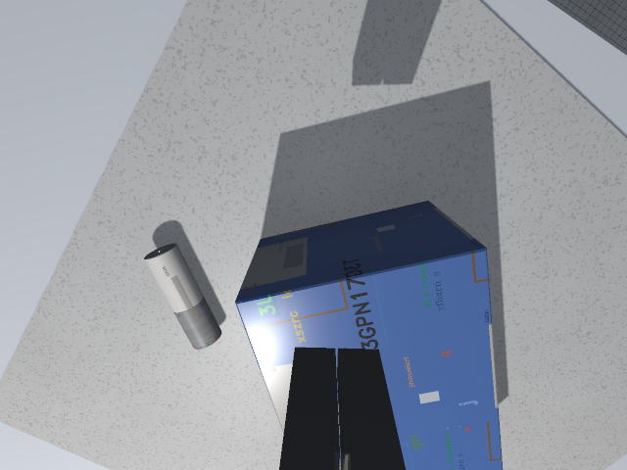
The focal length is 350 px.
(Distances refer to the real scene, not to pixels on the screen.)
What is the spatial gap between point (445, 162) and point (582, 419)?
247 mm

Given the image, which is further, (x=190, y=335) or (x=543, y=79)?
(x=190, y=335)

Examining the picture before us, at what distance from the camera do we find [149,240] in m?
0.225

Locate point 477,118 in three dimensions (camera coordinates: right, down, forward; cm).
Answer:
(9.4, -6.7, 19.9)

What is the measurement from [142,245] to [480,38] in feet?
0.766

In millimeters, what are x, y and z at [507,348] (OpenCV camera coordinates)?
(143, 83, 254)

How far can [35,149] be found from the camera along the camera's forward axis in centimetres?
20.7

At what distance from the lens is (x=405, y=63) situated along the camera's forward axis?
0.189 m

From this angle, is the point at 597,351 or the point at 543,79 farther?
the point at 597,351

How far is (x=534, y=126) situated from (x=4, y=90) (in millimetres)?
304

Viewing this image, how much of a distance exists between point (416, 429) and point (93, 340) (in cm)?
22.7

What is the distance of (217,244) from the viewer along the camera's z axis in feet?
0.740

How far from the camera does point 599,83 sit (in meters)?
0.195

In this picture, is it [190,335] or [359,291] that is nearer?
[359,291]

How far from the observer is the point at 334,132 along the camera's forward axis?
0.201m

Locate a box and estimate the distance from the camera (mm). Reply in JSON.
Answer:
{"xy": [395, 308], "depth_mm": 152}

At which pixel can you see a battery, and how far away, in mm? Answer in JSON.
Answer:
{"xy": [183, 295], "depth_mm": 216}

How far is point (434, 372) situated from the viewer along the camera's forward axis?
16.4 cm

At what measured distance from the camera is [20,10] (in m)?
0.182
